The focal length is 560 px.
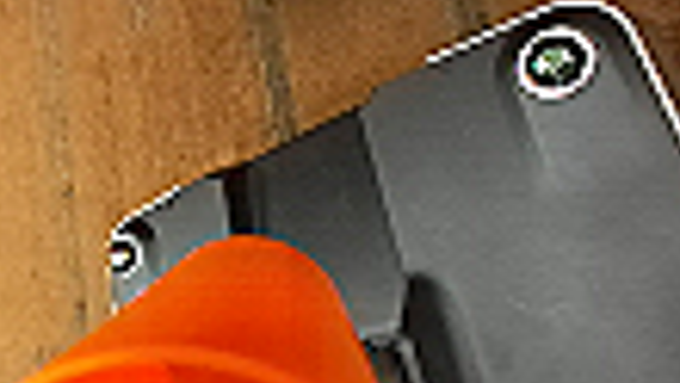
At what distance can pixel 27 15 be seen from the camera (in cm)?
131.7

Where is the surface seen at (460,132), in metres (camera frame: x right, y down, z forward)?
(0.106, -0.053, 0.513)

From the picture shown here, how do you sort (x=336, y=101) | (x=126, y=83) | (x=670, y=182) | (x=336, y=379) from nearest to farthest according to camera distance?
(x=336, y=379)
(x=670, y=182)
(x=336, y=101)
(x=126, y=83)

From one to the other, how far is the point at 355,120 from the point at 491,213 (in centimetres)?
18.3

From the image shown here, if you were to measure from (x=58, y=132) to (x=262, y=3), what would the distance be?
611 millimetres

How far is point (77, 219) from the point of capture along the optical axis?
3.890ft

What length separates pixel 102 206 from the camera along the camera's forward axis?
1148 millimetres

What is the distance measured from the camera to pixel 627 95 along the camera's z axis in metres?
0.45

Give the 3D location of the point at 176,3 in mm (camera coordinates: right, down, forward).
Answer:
(-325, -376, 1075)

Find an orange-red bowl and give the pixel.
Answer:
(207, 367)

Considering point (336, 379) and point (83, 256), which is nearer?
point (336, 379)

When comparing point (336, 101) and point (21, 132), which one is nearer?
point (336, 101)

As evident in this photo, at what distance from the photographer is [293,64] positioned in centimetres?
93.9

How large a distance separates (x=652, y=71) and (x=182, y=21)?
858 mm

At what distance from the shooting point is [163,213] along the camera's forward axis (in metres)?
0.70

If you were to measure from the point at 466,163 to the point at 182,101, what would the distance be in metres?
0.70

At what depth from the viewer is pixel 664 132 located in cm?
44.0

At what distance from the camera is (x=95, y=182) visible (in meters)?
1.16
